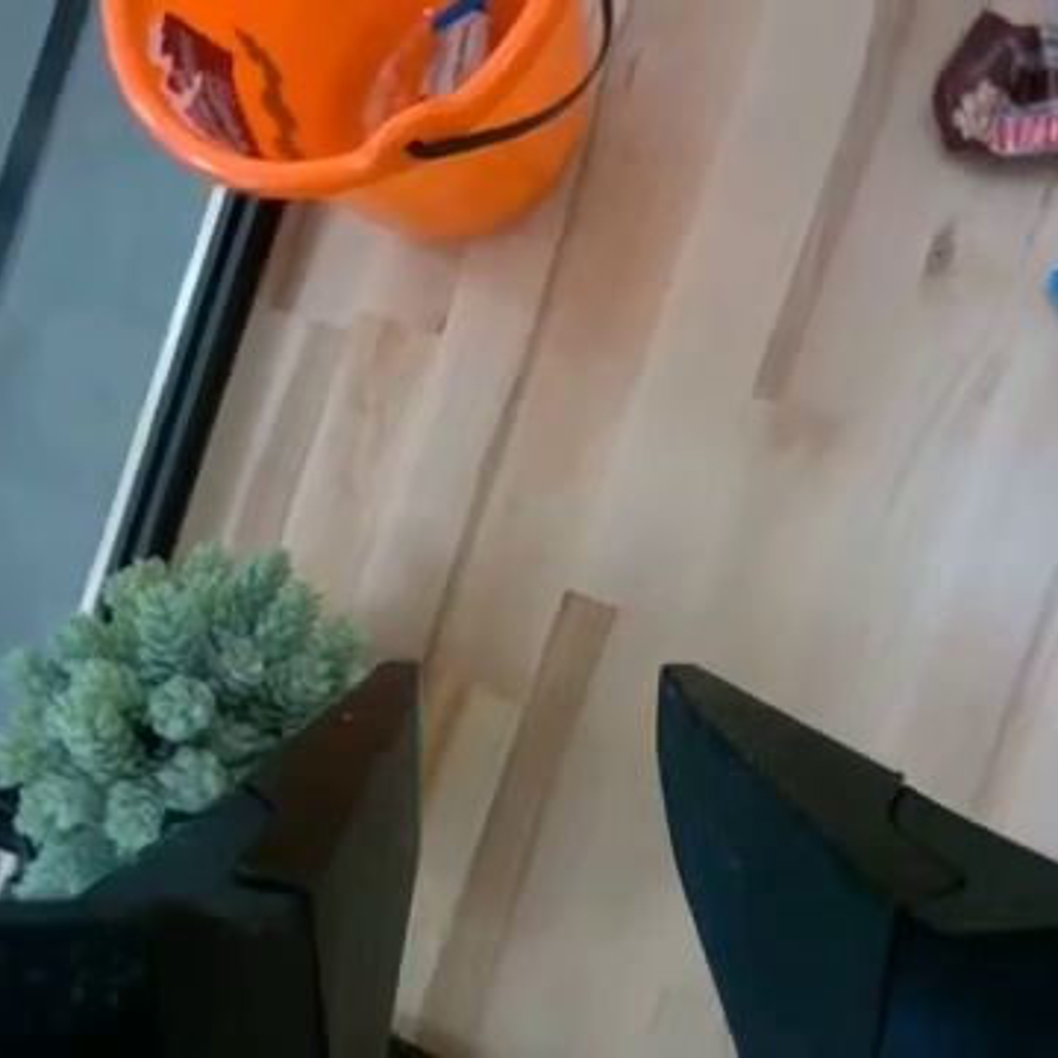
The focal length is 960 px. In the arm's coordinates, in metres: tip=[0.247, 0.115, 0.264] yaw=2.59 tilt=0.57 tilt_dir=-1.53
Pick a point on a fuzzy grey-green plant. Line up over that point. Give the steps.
Fuzzy grey-green plant: at (168, 692)
Spot straight below the gripper: (730, 665)
Error right in the image ~ -0.156 m
Error up in the image ~ -0.006 m
Image right, in the arm's axes = (cos(yaw), sin(yaw)) = (cos(2.59), sin(2.59)) = (-0.852, 0.524)
Image up, in the arm's axes = (-sin(yaw), cos(yaw)) = (-0.524, -0.852)
Move = error right * image right + error up * image up = -0.156 * (-0.852, 0.524) + (-0.006) * (-0.524, -0.852) = (0.136, -0.077) m
New position = tip + move = (0.247, 0.115) + (0.136, -0.077) = (0.383, 0.038) m
Distance to move = sqrt(0.136**2 + (-0.077)**2) = 0.156 m
Lined up before the move (within 0.02 m)? 0.156 >= 0.02, so no
